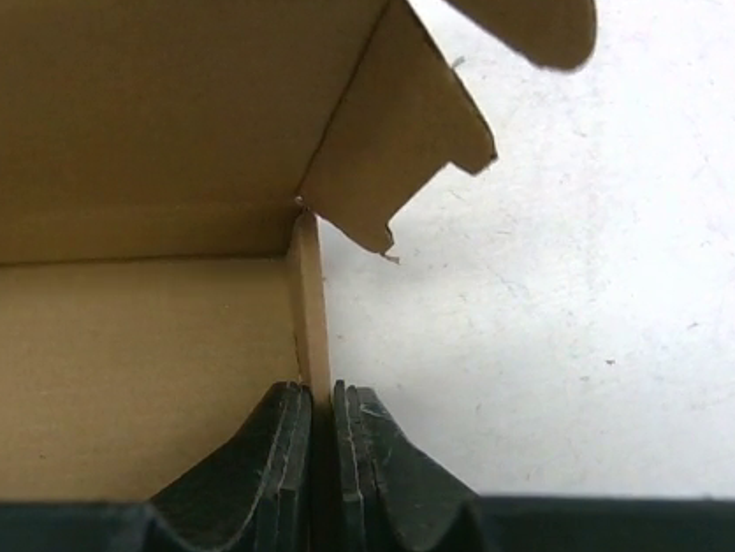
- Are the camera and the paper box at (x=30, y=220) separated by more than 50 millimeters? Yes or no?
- yes
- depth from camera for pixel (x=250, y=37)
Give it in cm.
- roughly 8.4 centimeters
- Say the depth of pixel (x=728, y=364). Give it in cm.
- roughly 20.2 centimeters
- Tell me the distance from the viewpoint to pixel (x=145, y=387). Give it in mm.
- roughly 156 millimeters
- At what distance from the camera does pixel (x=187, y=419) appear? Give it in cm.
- roughly 15.6 centimeters
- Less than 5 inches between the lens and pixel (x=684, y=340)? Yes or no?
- no
